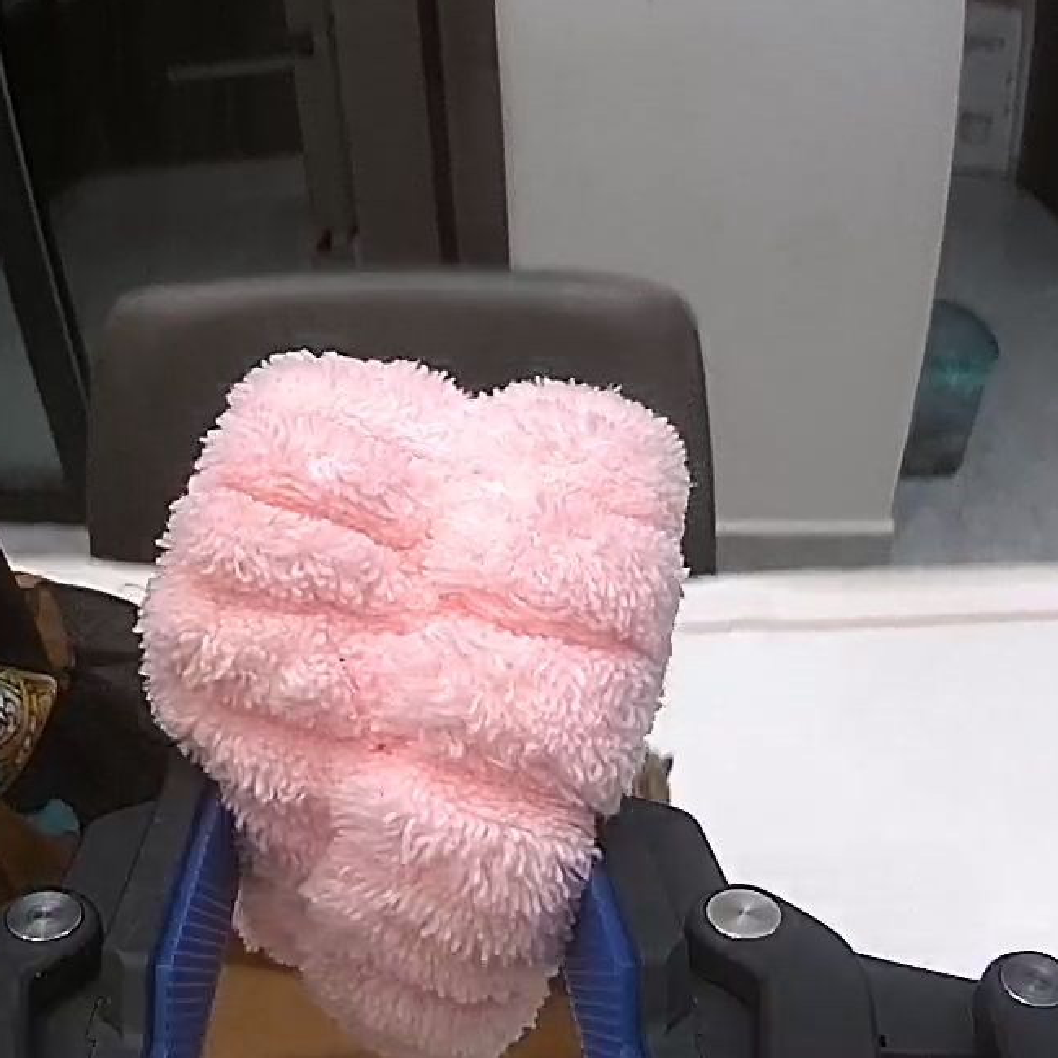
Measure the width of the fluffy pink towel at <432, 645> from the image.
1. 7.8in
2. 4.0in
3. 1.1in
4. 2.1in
4. 2.1in

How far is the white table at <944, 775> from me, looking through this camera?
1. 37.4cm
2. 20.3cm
1. 37.4cm

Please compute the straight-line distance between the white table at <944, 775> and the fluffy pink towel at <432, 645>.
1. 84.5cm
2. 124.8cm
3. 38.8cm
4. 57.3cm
3. 38.8cm

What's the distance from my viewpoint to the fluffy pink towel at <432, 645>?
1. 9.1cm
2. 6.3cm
1. 9.1cm

